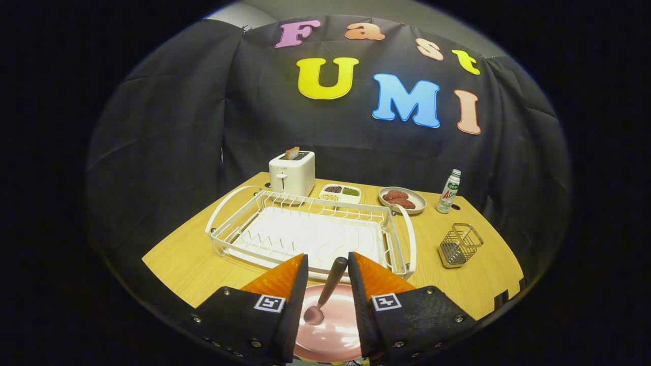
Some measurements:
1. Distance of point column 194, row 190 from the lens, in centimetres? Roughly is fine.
around 67 centimetres
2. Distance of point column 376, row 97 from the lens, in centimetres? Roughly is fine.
around 66 centimetres
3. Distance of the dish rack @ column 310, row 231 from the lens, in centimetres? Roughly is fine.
around 42 centimetres
